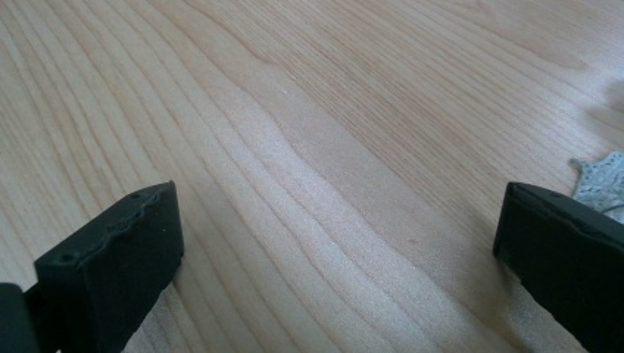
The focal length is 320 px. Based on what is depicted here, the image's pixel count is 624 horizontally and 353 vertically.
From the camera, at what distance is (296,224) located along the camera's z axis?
0.099 metres

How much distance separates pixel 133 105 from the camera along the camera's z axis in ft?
0.394

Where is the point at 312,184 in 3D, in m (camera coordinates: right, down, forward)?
(0.001, 0.002, 0.105)

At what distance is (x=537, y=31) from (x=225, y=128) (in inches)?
5.48

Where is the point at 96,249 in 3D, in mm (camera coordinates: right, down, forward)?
(-35, 12, 52)

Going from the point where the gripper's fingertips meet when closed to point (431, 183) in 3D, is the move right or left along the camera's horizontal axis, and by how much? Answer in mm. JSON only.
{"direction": "right", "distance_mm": 31}

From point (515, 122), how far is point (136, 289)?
0.129m

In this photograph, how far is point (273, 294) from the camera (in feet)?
0.295

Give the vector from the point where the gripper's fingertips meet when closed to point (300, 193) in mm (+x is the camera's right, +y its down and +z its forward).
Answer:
(-12, -3, -8)

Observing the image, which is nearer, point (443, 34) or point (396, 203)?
point (396, 203)

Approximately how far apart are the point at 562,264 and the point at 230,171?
9.2cm

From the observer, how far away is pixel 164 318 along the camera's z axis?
0.087m

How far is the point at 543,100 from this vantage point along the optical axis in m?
0.121

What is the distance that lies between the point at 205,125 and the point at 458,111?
0.094 m

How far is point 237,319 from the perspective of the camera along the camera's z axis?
0.087 m

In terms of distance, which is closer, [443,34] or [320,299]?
[320,299]

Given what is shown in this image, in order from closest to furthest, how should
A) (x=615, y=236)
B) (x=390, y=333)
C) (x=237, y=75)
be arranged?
(x=615, y=236)
(x=390, y=333)
(x=237, y=75)

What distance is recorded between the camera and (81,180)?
10.6 centimetres

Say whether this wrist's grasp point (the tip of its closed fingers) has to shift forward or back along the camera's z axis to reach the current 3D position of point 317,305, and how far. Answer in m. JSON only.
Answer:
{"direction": "back", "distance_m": 0.024}

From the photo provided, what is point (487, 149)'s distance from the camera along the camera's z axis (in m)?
0.111

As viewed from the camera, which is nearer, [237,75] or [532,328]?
[532,328]

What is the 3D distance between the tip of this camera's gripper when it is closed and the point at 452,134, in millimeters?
48

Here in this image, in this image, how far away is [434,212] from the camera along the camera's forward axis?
10.1 centimetres

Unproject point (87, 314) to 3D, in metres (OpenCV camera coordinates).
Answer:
(-0.036, 0.022, 0.051)

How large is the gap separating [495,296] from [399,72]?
8.6 centimetres

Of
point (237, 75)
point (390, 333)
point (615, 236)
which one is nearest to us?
point (615, 236)
